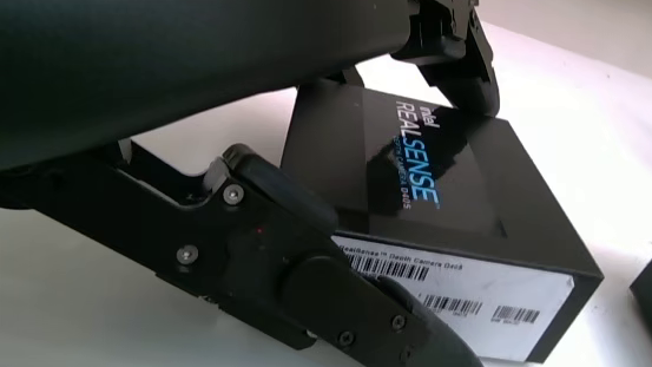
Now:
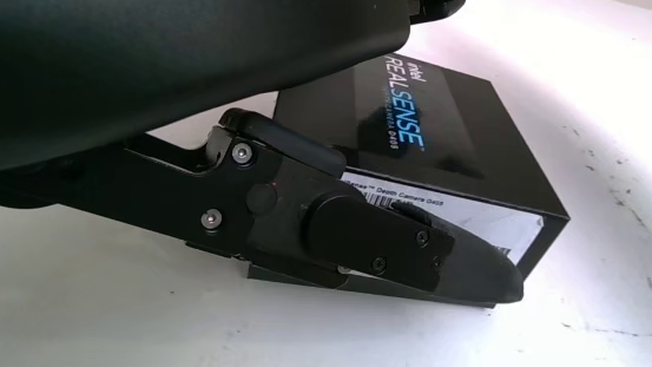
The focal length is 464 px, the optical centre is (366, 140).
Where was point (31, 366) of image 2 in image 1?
out of view
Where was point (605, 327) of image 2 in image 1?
out of view
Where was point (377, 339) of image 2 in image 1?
out of view
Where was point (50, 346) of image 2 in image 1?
out of view
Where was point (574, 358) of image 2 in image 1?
out of view
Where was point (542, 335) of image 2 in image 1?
out of view
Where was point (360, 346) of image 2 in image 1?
out of view
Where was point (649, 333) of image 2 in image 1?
out of view
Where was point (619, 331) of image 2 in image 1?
out of view
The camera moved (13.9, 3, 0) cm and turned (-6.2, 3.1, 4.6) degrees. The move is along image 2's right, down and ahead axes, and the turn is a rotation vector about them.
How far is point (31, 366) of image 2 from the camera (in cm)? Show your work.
In image 1: out of view, so can't triangulate
Depth by eye ≈ 11.5 cm
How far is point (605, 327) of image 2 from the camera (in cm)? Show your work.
In image 1: out of view, so can't triangulate
Depth by eye ≈ 17.4 cm
